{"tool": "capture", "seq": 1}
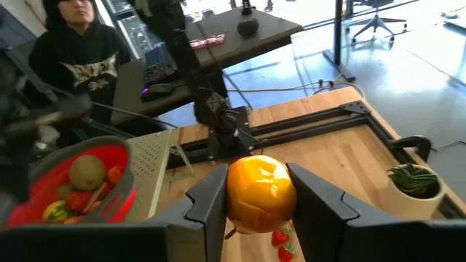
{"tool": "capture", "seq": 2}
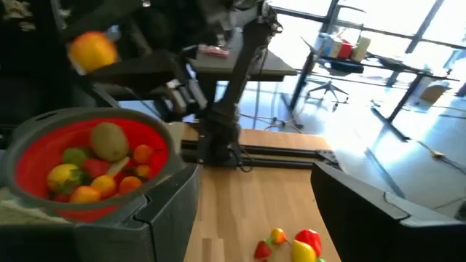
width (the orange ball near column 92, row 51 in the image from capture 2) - 0.035 meters.
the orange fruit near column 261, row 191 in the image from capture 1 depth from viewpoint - 0.084 meters.
